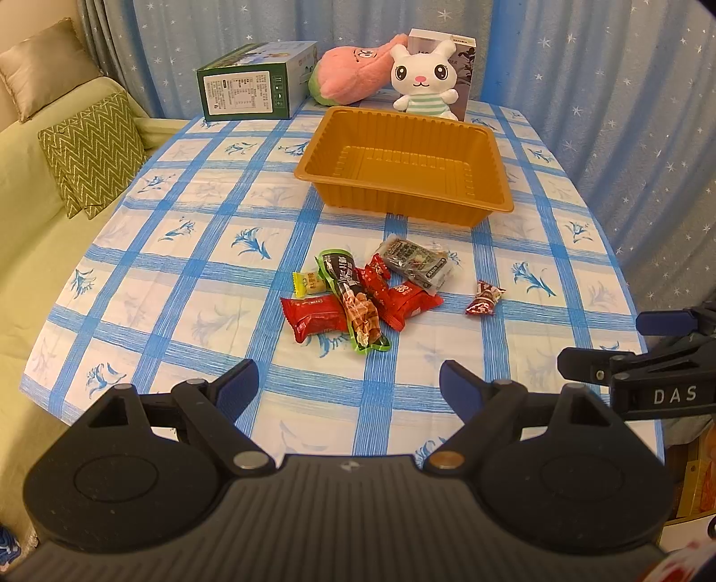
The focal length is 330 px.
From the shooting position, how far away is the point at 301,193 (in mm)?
470

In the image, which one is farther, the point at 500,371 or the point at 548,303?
the point at 548,303

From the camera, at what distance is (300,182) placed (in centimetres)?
48.6

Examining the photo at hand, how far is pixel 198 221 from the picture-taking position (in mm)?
435

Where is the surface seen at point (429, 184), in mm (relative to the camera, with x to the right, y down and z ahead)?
(121, -150, 482)

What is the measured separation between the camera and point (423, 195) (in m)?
0.372

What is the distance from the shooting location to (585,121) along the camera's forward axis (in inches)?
25.27

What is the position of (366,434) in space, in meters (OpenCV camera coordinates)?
(0.015, 0.131, 0.271)

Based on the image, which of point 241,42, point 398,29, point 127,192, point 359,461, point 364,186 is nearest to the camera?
point 359,461

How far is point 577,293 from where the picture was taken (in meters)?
0.363

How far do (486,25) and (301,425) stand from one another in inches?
35.26

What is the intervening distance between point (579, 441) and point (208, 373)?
31.5cm

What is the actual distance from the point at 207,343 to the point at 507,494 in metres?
0.328

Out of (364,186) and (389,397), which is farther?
(364,186)

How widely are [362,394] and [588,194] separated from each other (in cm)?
89.3

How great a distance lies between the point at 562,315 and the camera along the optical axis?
34.2 centimetres

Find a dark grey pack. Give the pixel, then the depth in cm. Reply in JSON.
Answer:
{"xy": [414, 262], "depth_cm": 35.7}

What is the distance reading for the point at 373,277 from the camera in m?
0.337
